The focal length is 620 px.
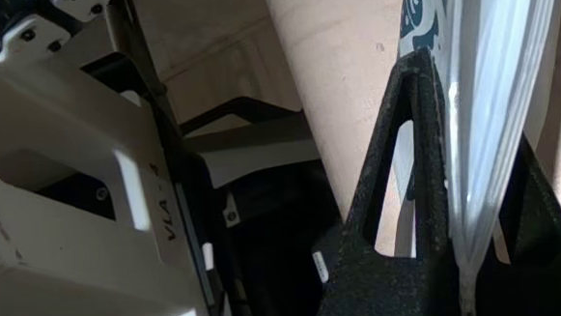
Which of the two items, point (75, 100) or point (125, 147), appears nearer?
point (75, 100)

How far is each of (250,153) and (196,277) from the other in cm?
48.3

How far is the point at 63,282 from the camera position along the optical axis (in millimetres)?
324

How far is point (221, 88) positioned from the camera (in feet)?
4.300

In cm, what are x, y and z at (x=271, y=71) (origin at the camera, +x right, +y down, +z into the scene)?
(-1.3, -17.5, 127.3)

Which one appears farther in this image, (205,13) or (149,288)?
(205,13)

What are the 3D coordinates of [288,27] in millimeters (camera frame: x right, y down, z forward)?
(6, -77, 367)

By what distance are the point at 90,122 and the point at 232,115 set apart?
1.986 feet

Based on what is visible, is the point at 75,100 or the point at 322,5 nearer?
the point at 322,5

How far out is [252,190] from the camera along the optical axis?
0.948 metres

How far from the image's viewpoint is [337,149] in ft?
1.093

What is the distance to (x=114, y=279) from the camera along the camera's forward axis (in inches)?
14.28

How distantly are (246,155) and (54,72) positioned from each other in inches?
21.83

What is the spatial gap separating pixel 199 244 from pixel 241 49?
0.881m

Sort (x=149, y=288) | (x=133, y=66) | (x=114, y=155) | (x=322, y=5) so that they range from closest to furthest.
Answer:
(x=322, y=5) < (x=149, y=288) < (x=114, y=155) < (x=133, y=66)

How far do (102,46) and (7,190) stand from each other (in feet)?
0.792

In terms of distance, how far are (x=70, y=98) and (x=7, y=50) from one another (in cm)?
10.4

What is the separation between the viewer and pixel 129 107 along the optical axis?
1.583 ft

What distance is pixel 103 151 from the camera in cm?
44.0

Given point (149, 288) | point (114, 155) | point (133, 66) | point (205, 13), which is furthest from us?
point (205, 13)

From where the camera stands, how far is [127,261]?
1.270 ft

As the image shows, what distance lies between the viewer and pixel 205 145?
98.3 centimetres

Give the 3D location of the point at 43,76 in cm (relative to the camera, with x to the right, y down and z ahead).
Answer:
(-13.2, -4.8, 38.1)
